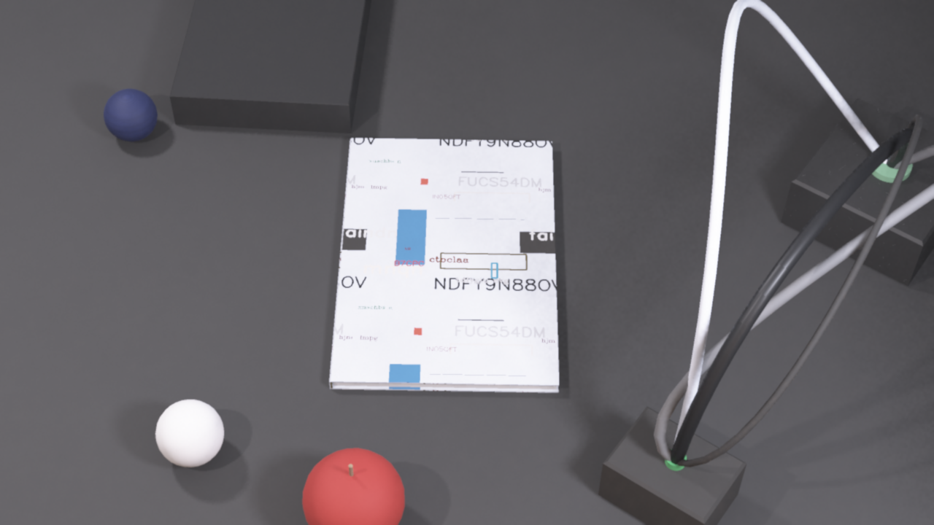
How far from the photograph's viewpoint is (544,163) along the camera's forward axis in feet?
3.723

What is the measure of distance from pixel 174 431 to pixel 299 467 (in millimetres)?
85

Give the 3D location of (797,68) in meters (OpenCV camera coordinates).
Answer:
(0.264, -0.155, 1.215)

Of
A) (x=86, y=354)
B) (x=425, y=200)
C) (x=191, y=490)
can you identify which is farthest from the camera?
(x=425, y=200)

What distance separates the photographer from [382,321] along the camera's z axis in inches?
40.97

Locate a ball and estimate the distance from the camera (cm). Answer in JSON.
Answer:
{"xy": [130, 114], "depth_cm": 112.8}

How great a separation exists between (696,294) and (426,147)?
0.233m

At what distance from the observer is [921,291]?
3.521 feet

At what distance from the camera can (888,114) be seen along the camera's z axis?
3.660ft

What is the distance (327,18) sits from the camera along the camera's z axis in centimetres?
120.0

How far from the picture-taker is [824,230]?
1.087 meters

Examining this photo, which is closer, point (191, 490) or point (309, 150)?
point (191, 490)

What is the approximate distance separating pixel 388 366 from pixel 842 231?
0.337 meters

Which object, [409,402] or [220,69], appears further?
[220,69]

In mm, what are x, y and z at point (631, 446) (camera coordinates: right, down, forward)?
(102, 114, 941)

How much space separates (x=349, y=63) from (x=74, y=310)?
0.283 m

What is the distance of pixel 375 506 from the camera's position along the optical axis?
904 mm

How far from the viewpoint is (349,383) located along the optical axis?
1014 millimetres
